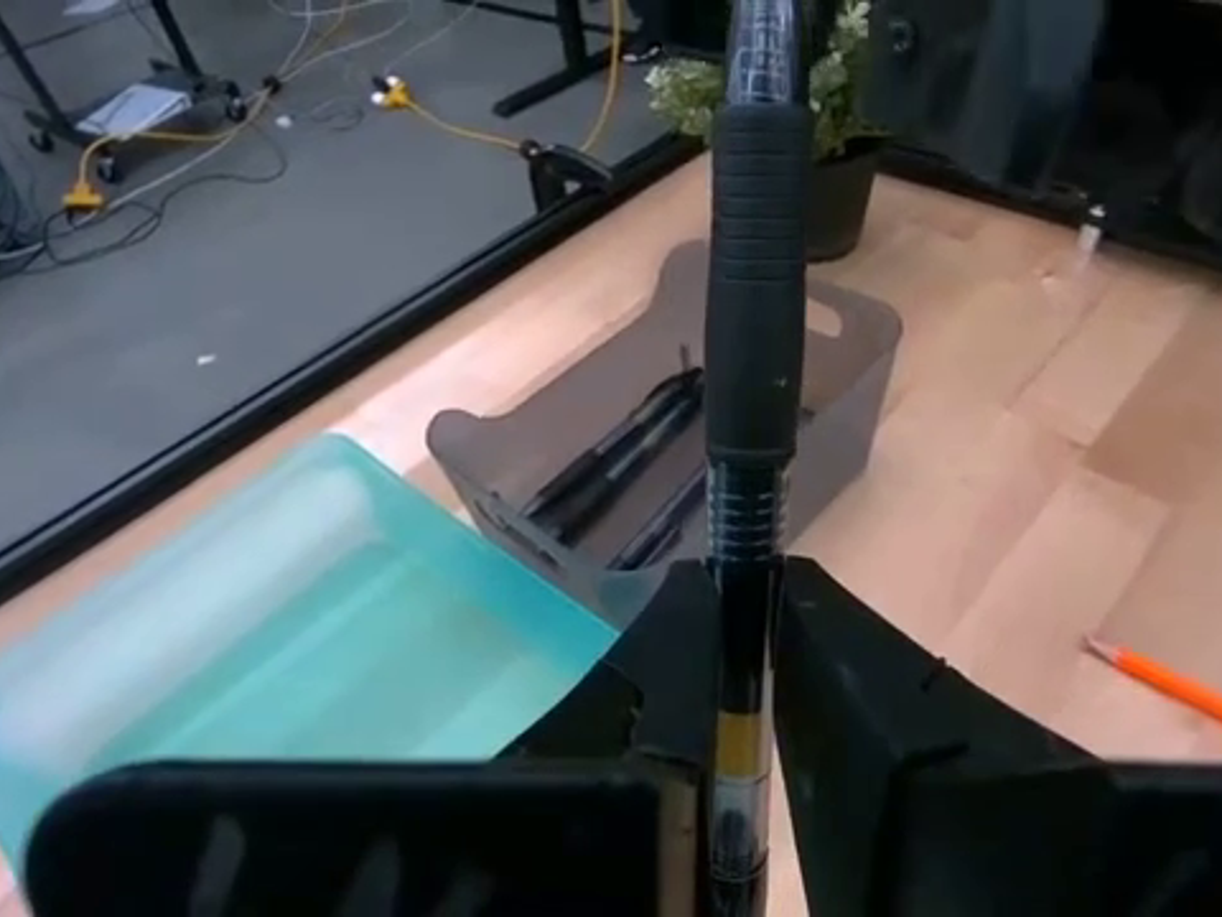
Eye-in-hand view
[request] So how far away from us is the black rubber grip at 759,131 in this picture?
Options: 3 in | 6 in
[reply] 3 in
